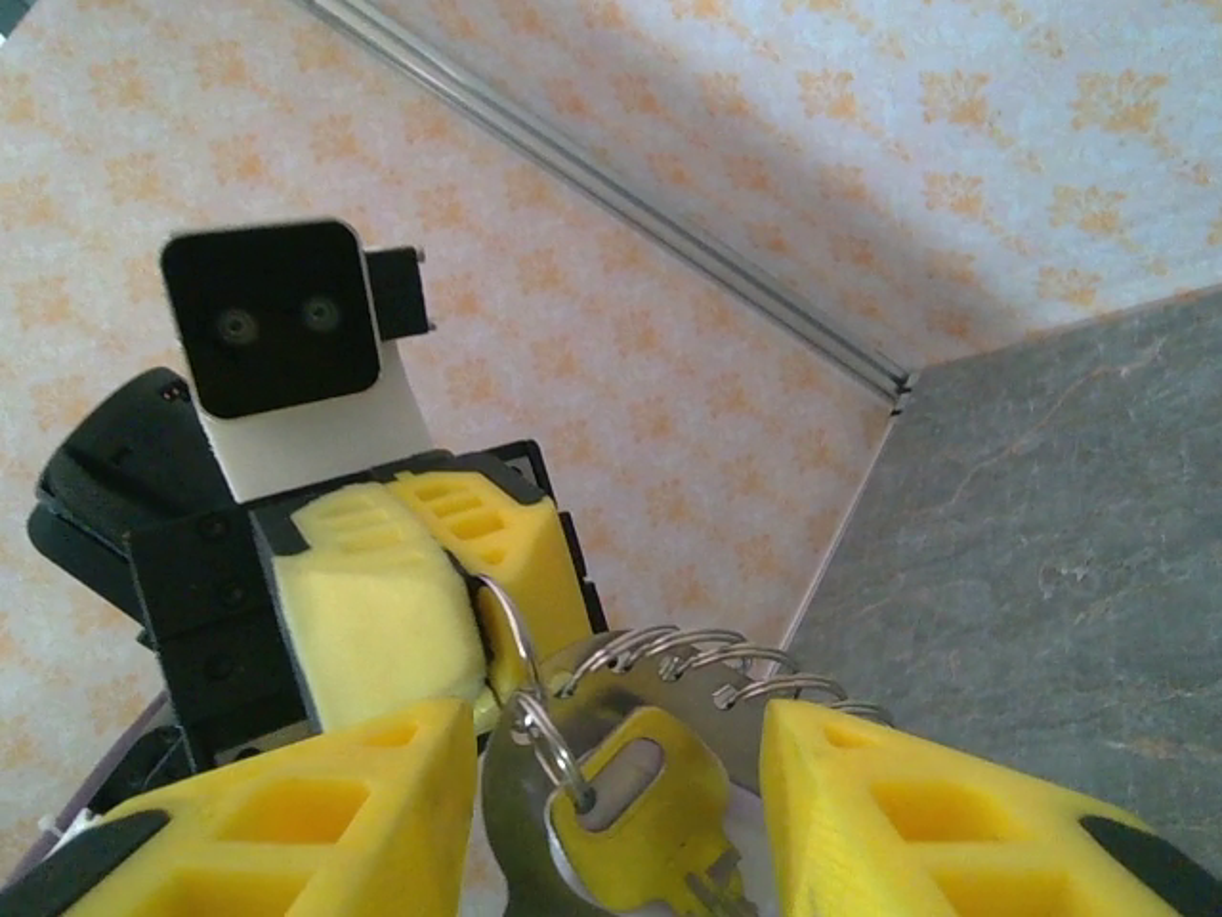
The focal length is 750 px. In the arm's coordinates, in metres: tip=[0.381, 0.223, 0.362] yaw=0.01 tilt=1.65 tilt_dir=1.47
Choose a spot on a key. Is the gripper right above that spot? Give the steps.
Key: pixel (652, 841)
Where the gripper would land: (666, 758)
Gap right in the picture ≈ -0.010 m
Gap up in the picture ≈ -0.002 m
Picture right, in the arm's axes = (cos(yaw), sin(yaw)) = (cos(0.01), sin(0.01)) = (1.000, 0.010)
Picture up, in the arm's axes = (-sin(yaw), cos(yaw)) = (-0.010, 1.000)
Move = gap right × picture right + gap up × picture up = -0.010 × (1.000, 0.010) + (-0.002) × (-0.010, 1.000) = (-0.010, -0.002) m
Target = tip + move = (0.381, 0.223) + (-0.010, -0.002) = (0.371, 0.221) m
Length of the move = √((-0.010)² + (-0.002)²) = 0.010 m
Lined up (within 0.02 m)? 0.010 < 0.02, so yes
